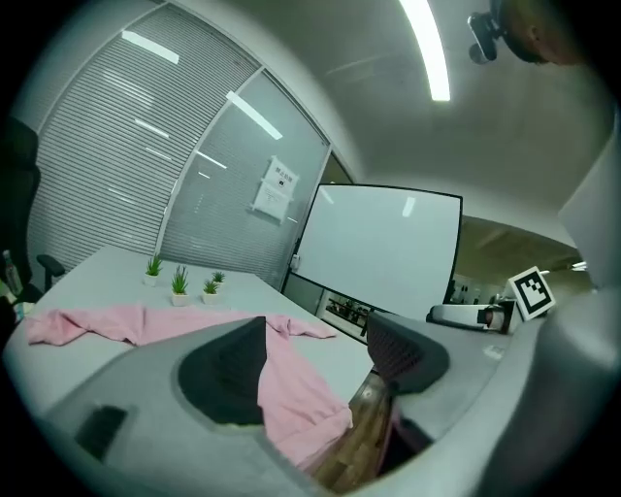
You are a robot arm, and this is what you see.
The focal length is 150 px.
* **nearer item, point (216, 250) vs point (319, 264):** point (216, 250)
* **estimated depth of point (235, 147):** 84.5 cm
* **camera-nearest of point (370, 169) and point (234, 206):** point (234, 206)
